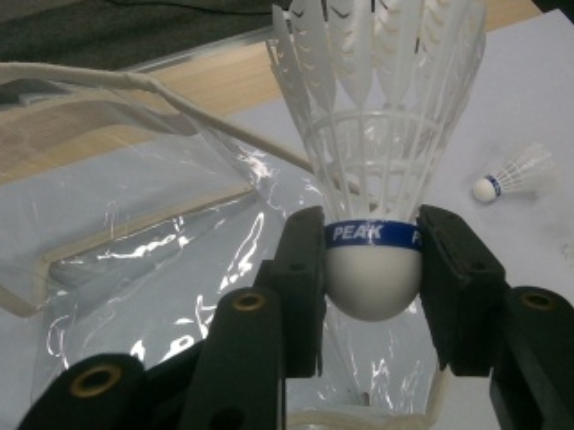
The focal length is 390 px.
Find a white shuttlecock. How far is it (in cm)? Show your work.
Pixel: (528, 172)
Opposite edges: (484, 201), (552, 158)
Span in pixels = √((552 - 484)² + (201 - 158)²) = 80 px
True span ≈ 7.9 cm
Depth = focal length × true span / span in pixels = 390 × 7.9 / 80 = 38.5 cm
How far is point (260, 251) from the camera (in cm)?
36.5
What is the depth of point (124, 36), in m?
1.256
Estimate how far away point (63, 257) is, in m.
0.331
